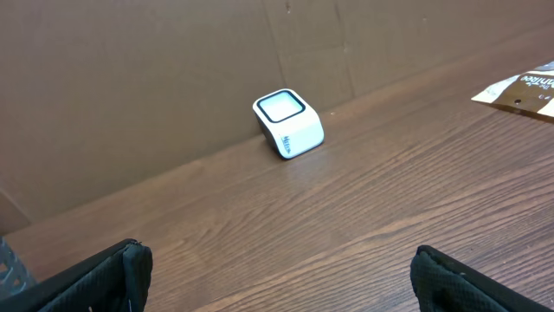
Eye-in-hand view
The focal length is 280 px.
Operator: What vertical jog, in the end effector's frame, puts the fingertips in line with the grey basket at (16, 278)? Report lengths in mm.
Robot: 171 mm down.
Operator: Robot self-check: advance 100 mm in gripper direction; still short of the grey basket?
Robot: Yep.
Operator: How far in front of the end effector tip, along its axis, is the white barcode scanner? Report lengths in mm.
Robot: 391 mm.
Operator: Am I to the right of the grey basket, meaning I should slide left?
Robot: Yep.
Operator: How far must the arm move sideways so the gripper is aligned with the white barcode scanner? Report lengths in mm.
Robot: 19 mm to the right.
